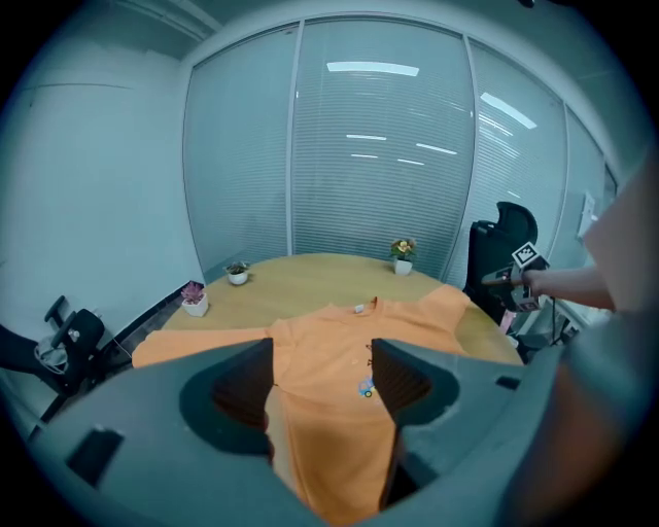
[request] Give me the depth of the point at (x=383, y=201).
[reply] 848 mm
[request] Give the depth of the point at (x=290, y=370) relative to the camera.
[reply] 241 mm
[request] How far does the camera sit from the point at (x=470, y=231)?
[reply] 745 mm
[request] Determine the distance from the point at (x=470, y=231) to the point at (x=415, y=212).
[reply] 373 mm
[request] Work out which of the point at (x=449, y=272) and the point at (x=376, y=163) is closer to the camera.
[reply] The point at (x=376, y=163)
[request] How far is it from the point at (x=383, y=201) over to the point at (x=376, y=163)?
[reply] 223 mm
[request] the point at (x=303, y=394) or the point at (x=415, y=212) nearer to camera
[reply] The point at (x=303, y=394)
